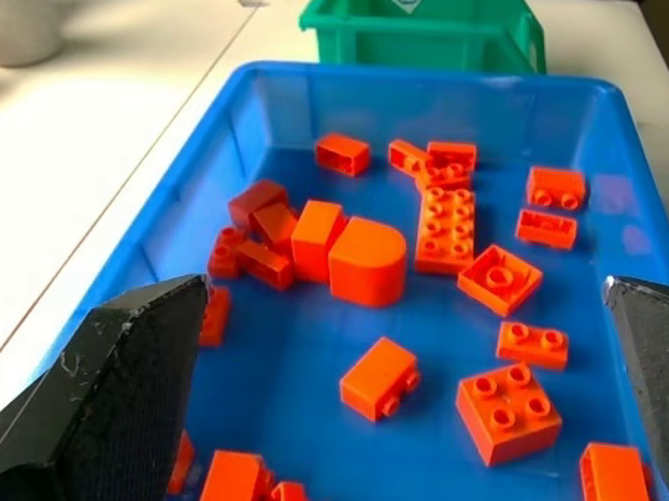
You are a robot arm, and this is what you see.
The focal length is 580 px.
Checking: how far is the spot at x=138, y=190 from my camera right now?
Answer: It's 12.9 in away.
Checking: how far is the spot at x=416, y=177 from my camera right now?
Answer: It's 13.9 in away.
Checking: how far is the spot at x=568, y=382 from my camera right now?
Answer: It's 9.8 in away.
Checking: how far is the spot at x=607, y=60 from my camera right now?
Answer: It's 19.0 in away.
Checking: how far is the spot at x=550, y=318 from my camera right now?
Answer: It's 10.9 in away.
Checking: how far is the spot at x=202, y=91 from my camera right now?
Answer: It's 17.0 in away.
